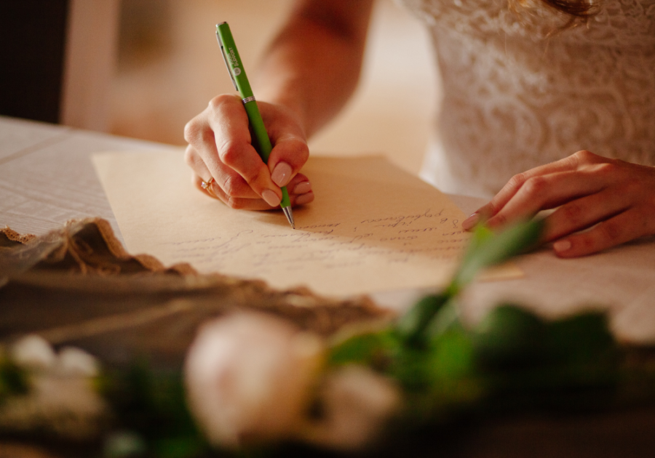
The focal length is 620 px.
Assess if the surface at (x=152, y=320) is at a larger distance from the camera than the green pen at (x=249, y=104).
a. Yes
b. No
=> b
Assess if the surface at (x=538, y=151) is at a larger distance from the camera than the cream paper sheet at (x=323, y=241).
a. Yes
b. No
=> a
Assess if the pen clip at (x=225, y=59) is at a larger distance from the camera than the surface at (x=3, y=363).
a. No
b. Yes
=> b
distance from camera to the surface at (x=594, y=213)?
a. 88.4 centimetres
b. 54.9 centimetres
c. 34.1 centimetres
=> c
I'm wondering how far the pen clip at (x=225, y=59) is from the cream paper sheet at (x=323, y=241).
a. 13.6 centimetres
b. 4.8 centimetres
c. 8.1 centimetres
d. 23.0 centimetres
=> a
